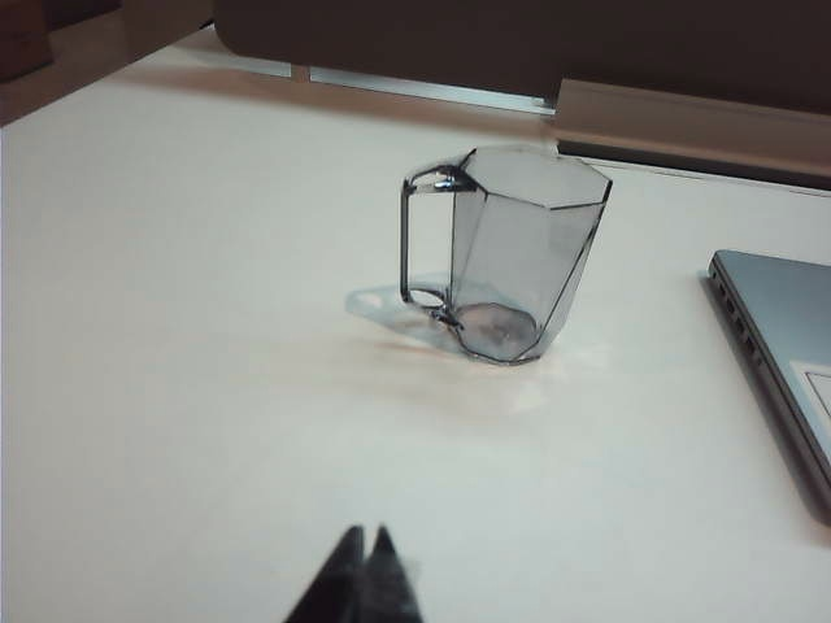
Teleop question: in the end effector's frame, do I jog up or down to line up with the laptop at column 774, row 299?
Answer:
Down.
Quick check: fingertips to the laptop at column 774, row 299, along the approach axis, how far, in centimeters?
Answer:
Roughly 28.3 centimeters.
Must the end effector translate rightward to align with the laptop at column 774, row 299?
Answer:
yes
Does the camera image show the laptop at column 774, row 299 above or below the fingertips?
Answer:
Above.
